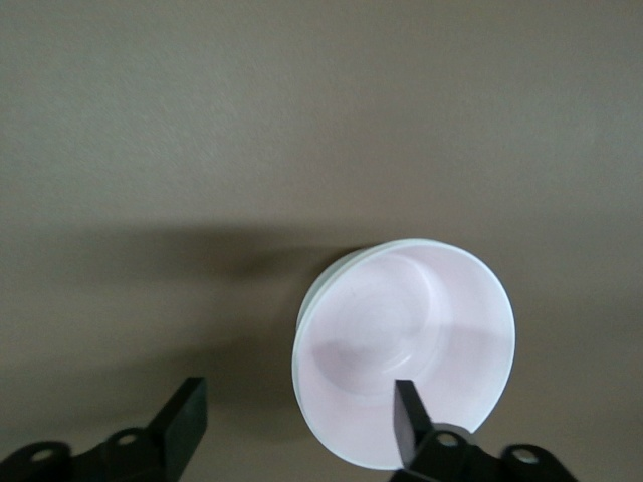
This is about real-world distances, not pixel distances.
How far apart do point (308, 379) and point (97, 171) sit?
0.501ft

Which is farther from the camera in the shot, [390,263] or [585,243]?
[585,243]

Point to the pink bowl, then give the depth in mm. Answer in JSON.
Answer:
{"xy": [402, 341], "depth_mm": 245}

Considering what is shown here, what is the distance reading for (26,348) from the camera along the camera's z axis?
0.640 ft

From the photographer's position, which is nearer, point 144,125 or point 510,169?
point 144,125

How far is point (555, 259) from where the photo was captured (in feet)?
0.916

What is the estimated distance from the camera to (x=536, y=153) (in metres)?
0.262

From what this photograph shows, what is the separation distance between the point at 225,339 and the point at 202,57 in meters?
0.152

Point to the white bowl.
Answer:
[314, 293]

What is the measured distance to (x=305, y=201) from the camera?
8.81 inches

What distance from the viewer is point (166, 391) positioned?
217mm

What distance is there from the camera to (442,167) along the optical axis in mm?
244

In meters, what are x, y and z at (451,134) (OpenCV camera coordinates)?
(0.079, -0.070, 0.243)

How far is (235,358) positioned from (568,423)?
0.268m

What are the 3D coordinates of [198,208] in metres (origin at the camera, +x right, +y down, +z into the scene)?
(-0.068, -0.020, 0.208)

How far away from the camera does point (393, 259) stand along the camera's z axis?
8.97 inches

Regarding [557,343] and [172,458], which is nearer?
[172,458]

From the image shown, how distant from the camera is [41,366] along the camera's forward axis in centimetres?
19.8

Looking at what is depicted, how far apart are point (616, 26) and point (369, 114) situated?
0.631ft
